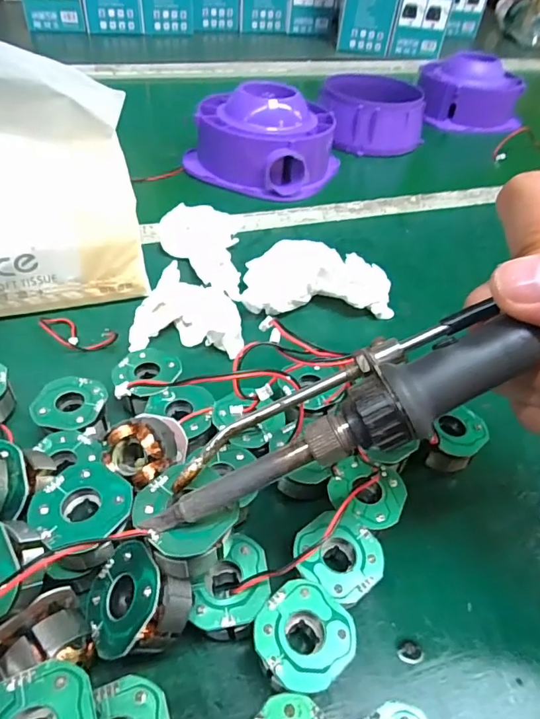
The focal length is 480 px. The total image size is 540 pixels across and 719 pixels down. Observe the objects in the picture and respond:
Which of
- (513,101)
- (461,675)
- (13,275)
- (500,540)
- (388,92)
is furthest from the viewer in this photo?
(513,101)

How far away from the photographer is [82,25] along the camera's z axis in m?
0.776

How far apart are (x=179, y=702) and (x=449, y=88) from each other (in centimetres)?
68.0

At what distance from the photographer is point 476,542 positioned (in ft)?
0.679

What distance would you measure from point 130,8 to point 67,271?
2.398ft

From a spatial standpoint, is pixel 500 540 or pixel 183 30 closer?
pixel 500 540

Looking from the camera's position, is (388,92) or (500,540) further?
(388,92)

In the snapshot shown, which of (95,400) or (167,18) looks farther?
(167,18)

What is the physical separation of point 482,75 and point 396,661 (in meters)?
0.693

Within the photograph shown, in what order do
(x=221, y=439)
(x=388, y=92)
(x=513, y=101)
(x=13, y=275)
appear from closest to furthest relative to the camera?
(x=221, y=439) < (x=13, y=275) < (x=388, y=92) < (x=513, y=101)

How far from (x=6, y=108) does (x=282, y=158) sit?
0.235m

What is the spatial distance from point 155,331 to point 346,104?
0.368 metres

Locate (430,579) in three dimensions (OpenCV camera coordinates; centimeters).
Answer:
(6.4, 8.9, 19.2)

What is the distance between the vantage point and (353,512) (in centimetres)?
18.6

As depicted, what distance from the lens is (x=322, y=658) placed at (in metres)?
0.150

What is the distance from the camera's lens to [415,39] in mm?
839

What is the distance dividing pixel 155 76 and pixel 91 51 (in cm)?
21.6

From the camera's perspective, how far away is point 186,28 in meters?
0.832

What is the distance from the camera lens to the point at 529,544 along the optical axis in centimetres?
20.5

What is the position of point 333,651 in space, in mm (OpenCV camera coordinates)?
(20, 92, 151)

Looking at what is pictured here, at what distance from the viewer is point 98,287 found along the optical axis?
0.287 m

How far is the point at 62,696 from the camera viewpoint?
121 mm

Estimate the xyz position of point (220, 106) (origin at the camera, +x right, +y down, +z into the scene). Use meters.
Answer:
(-0.046, -0.239, 0.451)
